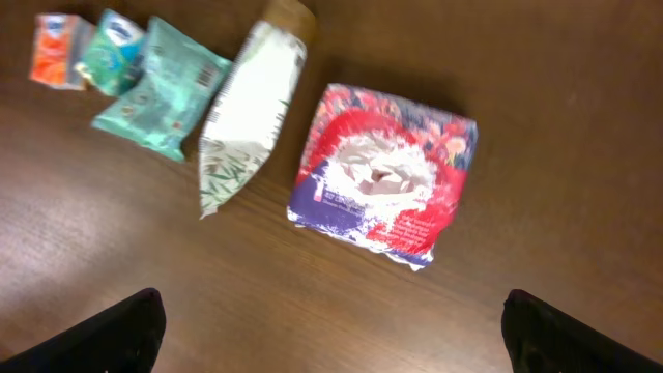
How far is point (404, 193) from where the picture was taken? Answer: 26 centimetres
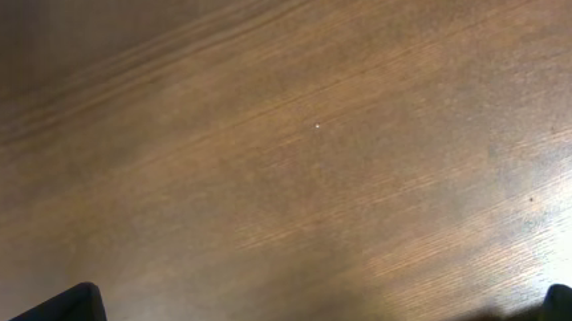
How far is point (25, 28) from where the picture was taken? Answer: 43 centimetres
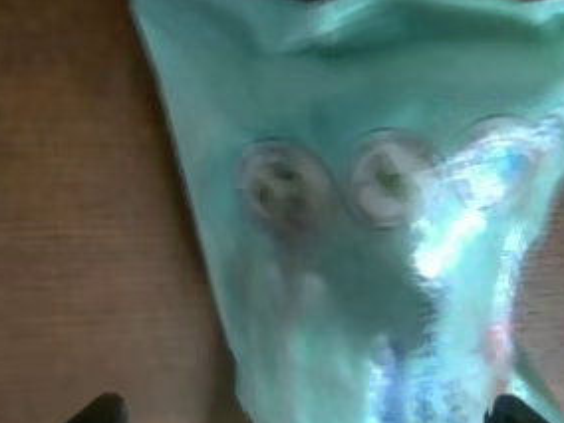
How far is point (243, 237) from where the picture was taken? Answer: 10 centimetres
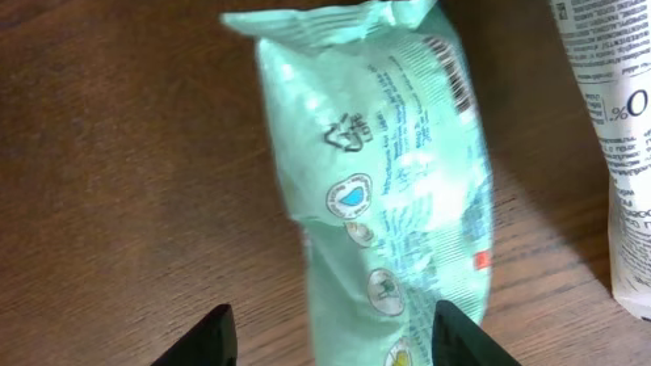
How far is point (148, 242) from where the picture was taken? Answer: 16 centimetres
